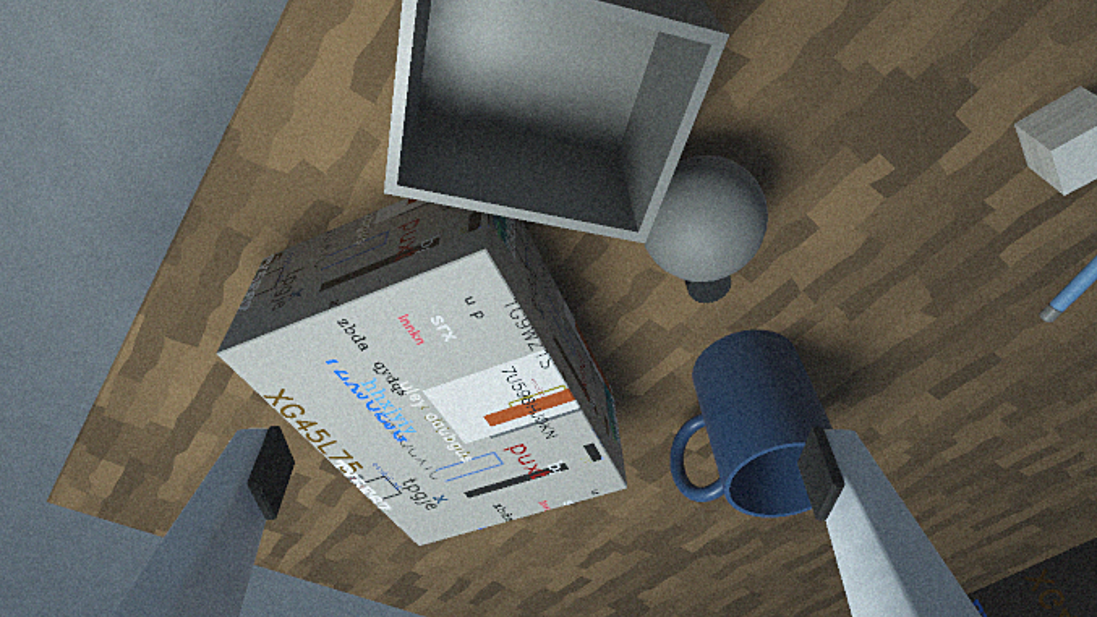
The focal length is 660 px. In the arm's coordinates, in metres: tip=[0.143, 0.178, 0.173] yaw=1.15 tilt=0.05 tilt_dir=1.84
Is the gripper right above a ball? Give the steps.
Ball: pixel (708, 221)
Spot straight below the gripper: (528, 44)
Gap right in the image ~ 0.086 m
Gap up in the image ~ -0.065 m
Image right, in the arm's axes = (cos(yaw), sin(yaw)) = (cos(1.15), sin(1.15)) = (0.408, 0.913)
Image up, in the arm's axes = (-sin(yaw), cos(yaw)) = (-0.913, 0.408)
Move = gap right * image right + gap up * image up = 0.086 * (0.408, 0.913) + (-0.065) * (-0.913, 0.408) = (0.094, 0.052) m
Target = tip + move = (0.143, 0.178) + (0.094, 0.052) = (0.237, 0.230) m
Distance to move = sqrt(0.094**2 + 0.052**2) = 0.107 m
Lined up (within 0.02 m)? 0.107 >= 0.02, so no
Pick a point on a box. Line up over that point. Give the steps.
Box: pixel (431, 368)
Spot straight below the gripper: (528, 44)
Gap right in the image ~ -0.054 m
Gap up in the image ~ -0.137 m
Image right, in the arm's axes = (cos(yaw), sin(yaw)) = (cos(1.15), sin(1.15)) = (0.408, 0.913)
Image up, in the arm's axes = (-sin(yaw), cos(yaw)) = (-0.913, 0.408)
Move = gap right * image right + gap up * image up = -0.054 * (0.408, 0.913) + (-0.137) * (-0.913, 0.408) = (0.103, -0.105) m
Target = tip + move = (0.143, 0.178) + (0.103, -0.105) = (0.246, 0.073) m
Distance to move = sqrt(0.103**2 + (-0.105)**2) = 0.147 m
Lined up before moving (within 0.02 m)? 0.147 >= 0.02, so no
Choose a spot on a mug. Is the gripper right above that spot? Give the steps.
Mug: pixel (752, 421)
Spot straight below the gripper: (528, 44)
Gap right in the image ~ 0.131 m
Gap up in the image ~ -0.197 m
Image right, in the arm's axes = (cos(yaw), sin(yaw)) = (cos(1.15), sin(1.15)) = (0.408, 0.913)
Image up, in the arm's axes = (-sin(yaw), cos(yaw)) = (-0.913, 0.408)
Move = gap right * image right + gap up * image up = 0.131 * (0.408, 0.913) + (-0.197) * (-0.913, 0.408) = (0.233, 0.039) m
Target = tip + move = (0.143, 0.178) + (0.233, 0.039) = (0.376, 0.217) m
Distance to move = sqrt(0.233**2 + 0.039**2) = 0.236 m
Lined up (within 0.02 m)? 0.236 >= 0.02, so no
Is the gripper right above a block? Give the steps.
Block: pixel (1075, 140)
Spot straight below the gripper: (528, 44)
Gap right in the image ~ 0.273 m
Gap up in the image ~ -0.039 m
Image right, in the arm's axes = (cos(yaw), sin(yaw)) = (cos(1.15), sin(1.15)) = (0.408, 0.913)
Image up, in the arm's axes = (-sin(yaw), cos(yaw)) = (-0.913, 0.408)
Move = gap right * image right + gap up * image up = 0.273 * (0.408, 0.913) + (-0.039) * (-0.913, 0.408) = (0.147, 0.233) m
Target = tip + move = (0.143, 0.178) + (0.147, 0.233) = (0.290, 0.411) m
Distance to move = sqrt(0.147**2 + 0.233**2) = 0.275 m
Lined up (within 0.02 m)? 0.275 >= 0.02, so no
